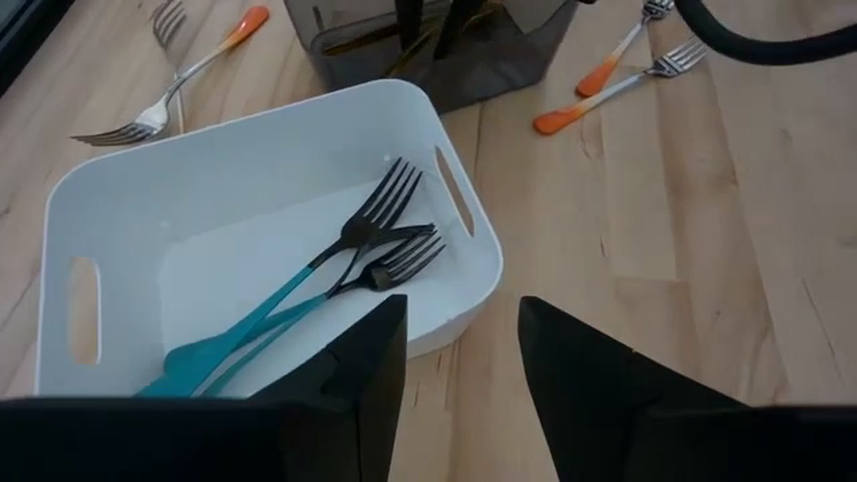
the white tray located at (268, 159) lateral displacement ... left by 0.107 meters
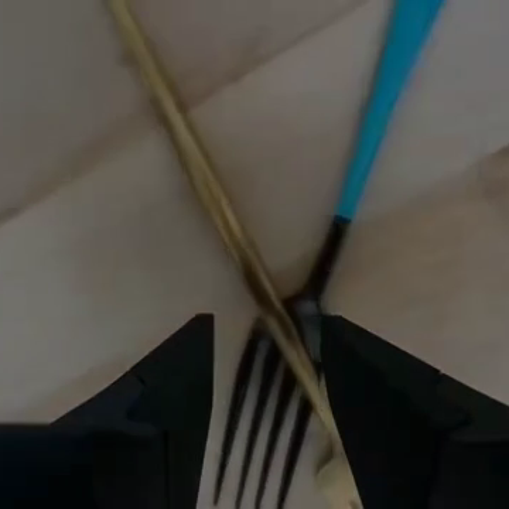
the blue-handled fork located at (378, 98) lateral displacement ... right by 0.025 meters
